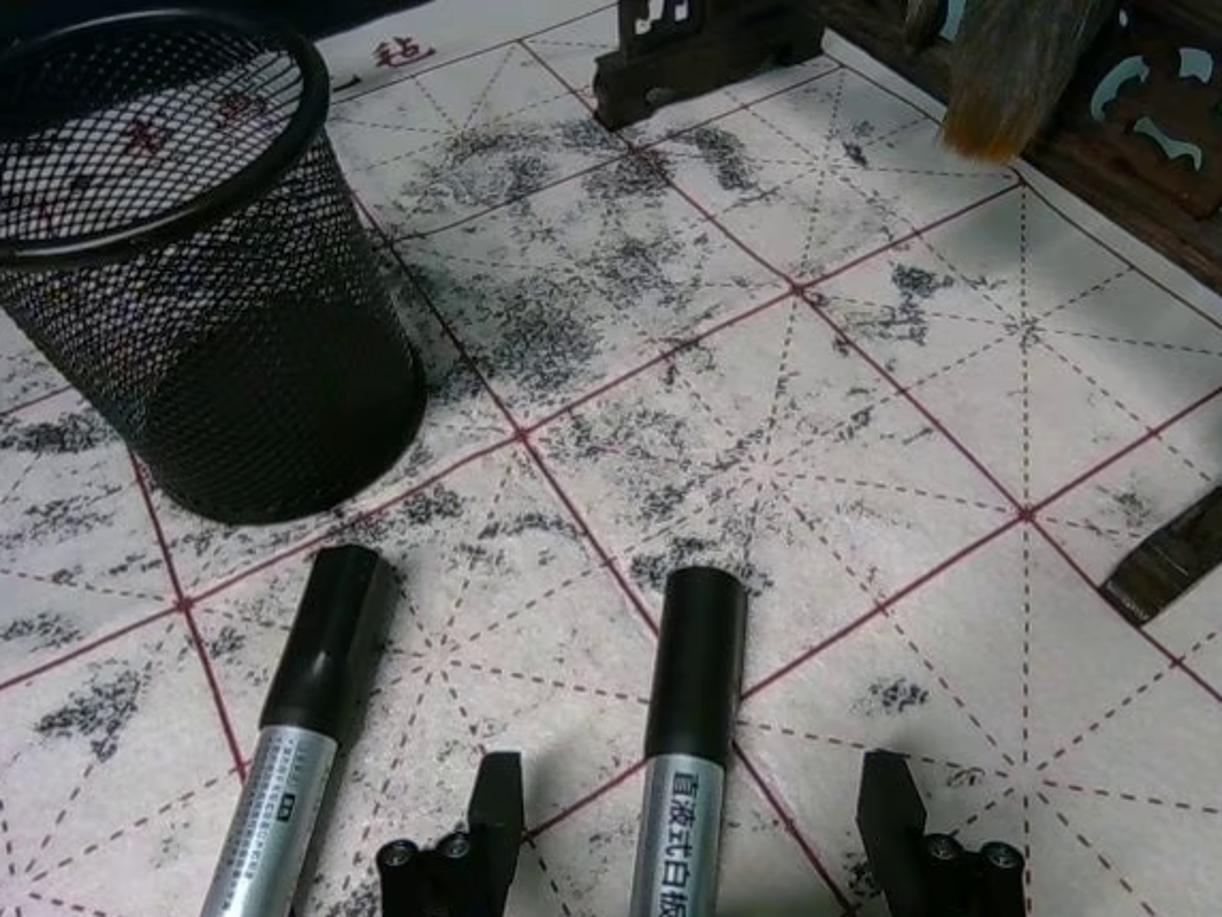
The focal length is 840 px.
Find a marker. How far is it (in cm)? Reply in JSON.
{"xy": [319, 689], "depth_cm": 18.6}
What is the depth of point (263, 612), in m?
0.215
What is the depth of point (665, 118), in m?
0.325
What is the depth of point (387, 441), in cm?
23.4
